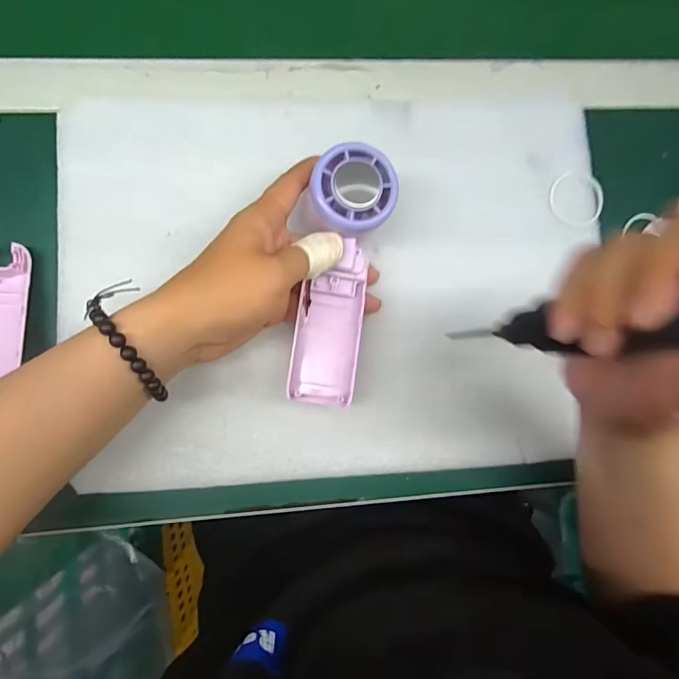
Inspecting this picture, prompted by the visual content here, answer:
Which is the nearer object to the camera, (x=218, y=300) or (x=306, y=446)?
(x=218, y=300)

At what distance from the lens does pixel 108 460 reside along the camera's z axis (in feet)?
1.006

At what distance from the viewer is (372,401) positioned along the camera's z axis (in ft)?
1.093

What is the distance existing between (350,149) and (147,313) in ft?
0.519

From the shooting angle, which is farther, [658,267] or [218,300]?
[218,300]

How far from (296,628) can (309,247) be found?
0.223m

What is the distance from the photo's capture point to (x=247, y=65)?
355mm

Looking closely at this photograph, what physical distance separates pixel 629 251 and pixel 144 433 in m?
0.296

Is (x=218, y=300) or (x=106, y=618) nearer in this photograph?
(x=218, y=300)

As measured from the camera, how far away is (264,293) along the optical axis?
247mm

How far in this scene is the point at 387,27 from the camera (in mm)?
1116

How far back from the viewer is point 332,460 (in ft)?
1.067

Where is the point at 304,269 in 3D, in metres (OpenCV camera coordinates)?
(-0.021, -0.042, 0.272)

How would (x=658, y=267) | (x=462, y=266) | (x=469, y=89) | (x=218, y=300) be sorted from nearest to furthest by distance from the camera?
1. (x=658, y=267)
2. (x=218, y=300)
3. (x=462, y=266)
4. (x=469, y=89)

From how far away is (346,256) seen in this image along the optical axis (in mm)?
305

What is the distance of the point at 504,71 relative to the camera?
15.16 inches

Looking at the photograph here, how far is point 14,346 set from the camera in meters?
0.288

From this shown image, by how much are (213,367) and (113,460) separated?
0.092 m

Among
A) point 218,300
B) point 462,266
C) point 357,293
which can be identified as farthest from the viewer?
point 462,266

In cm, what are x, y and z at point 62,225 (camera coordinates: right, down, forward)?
(-19.2, -7.9, 31.2)

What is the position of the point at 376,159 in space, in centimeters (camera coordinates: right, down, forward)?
(2.3, -11.3, 29.3)

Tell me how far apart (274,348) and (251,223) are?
0.304 ft

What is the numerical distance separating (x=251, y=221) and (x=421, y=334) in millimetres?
146
